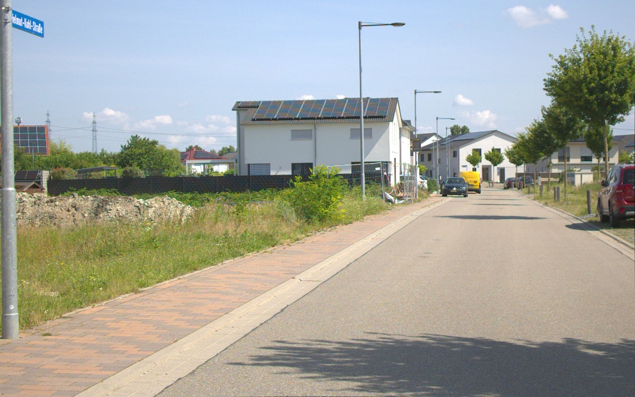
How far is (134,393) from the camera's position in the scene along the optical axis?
7.96m

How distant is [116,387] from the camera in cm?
792

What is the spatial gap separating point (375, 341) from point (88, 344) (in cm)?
260

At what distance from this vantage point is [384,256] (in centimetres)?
2064

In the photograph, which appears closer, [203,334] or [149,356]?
[149,356]

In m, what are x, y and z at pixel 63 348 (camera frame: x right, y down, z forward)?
(-2.16, 1.31, 9.70)

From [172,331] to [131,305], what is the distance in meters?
2.19

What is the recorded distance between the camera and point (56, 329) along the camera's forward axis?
10833mm

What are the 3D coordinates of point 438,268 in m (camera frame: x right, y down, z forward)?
(1.98, 1.18, 18.22)

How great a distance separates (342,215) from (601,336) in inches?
781

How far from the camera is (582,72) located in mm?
35416

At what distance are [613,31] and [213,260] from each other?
21.9m

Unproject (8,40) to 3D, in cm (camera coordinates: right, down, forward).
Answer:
(-266, -133, 980)

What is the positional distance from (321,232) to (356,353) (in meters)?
17.4

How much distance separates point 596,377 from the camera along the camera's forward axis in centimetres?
876

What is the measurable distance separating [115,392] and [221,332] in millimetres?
3077

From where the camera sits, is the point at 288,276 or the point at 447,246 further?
the point at 447,246

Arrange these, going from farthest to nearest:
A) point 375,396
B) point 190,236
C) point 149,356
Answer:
1. point 190,236
2. point 149,356
3. point 375,396

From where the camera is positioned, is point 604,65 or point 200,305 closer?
point 200,305

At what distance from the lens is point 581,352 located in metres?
9.99

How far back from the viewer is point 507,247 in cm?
2313

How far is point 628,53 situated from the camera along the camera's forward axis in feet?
116

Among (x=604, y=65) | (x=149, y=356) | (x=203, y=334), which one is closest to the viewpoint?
(x=149, y=356)
